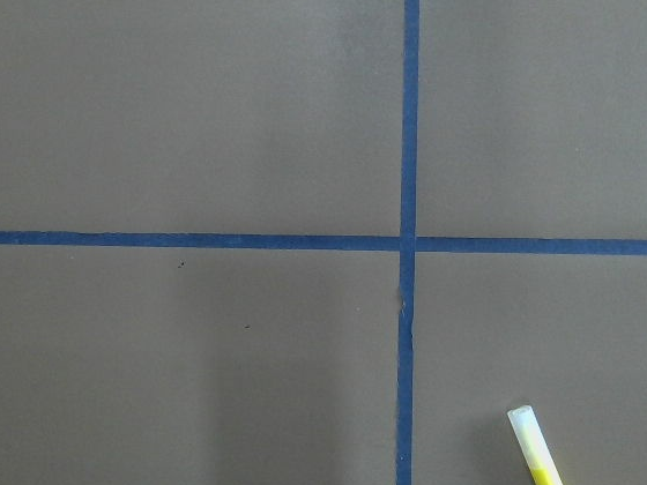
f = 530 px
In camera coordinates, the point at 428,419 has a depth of 14.2 inches.
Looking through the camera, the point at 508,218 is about 14.2 inches away.
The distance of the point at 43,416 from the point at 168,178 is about 7.8 inches.
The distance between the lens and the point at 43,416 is 15.2 inches.
